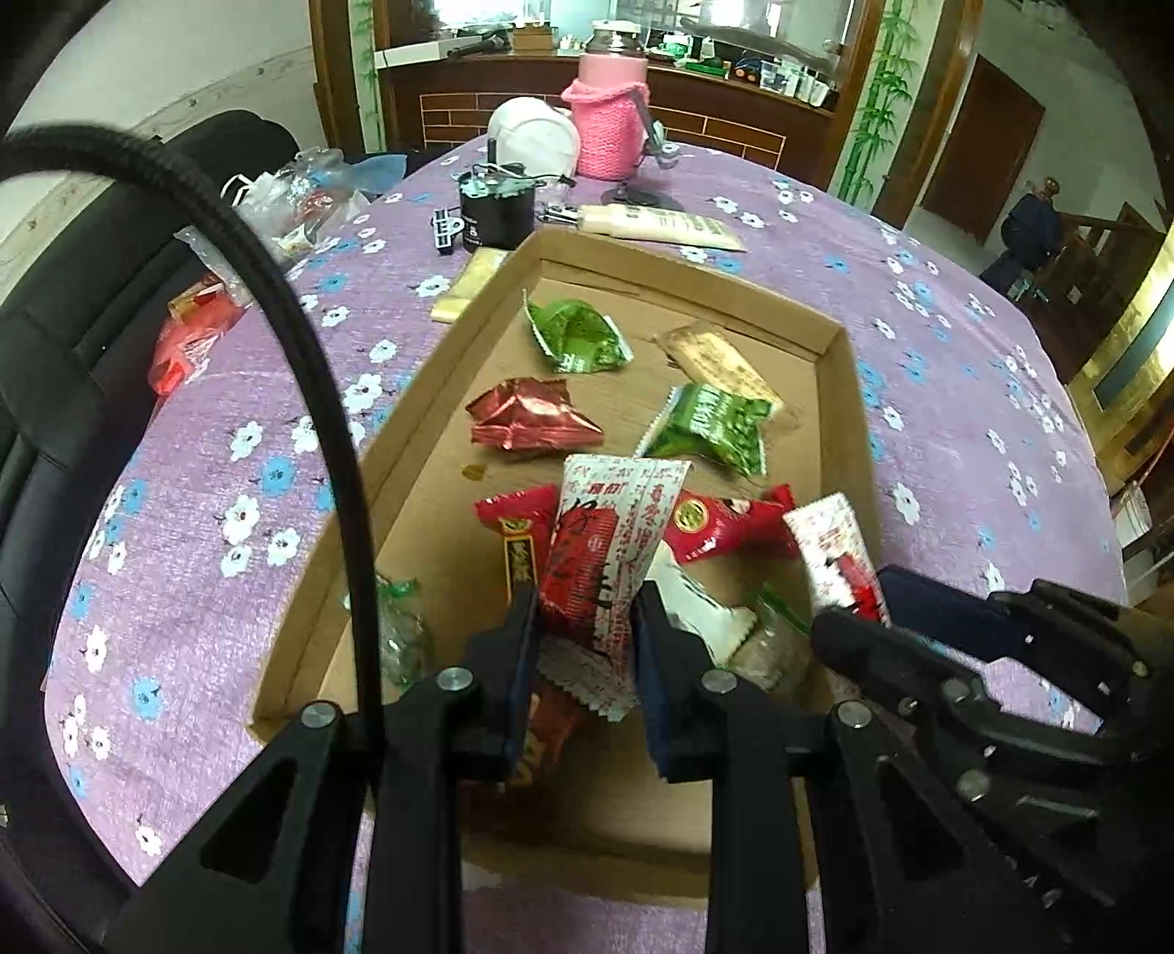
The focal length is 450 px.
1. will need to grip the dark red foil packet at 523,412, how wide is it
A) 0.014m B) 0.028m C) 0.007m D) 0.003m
B
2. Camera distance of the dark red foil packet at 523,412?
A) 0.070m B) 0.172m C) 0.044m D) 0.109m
B
